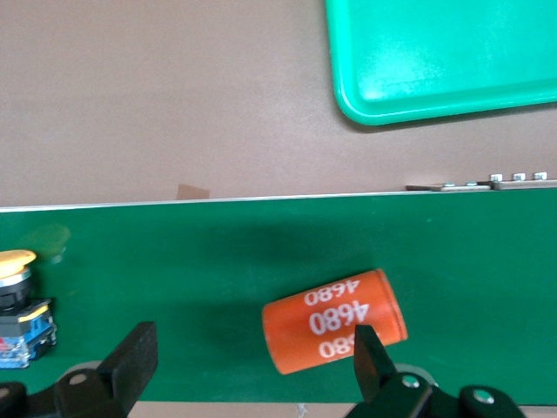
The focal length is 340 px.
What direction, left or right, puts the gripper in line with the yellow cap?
left
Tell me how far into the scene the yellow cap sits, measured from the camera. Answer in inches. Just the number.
9.0
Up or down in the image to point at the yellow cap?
up
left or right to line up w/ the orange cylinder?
right
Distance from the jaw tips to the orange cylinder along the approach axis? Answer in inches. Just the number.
1.5
